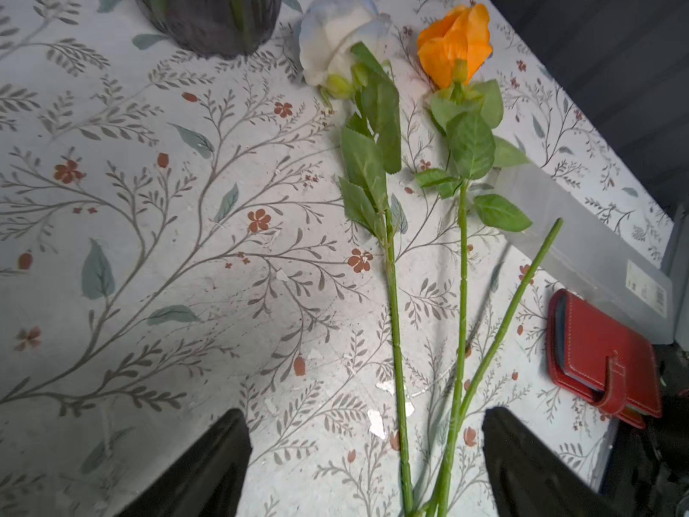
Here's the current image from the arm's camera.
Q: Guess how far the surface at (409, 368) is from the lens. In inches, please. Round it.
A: 8 inches
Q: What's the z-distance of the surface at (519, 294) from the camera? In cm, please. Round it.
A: 21 centimeters
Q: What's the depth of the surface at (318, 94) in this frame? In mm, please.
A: 241 millimeters
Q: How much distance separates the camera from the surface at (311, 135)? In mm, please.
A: 228 millimeters
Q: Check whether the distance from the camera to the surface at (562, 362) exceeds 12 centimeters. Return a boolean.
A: True
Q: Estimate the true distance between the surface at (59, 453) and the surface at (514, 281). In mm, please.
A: 309 millimeters
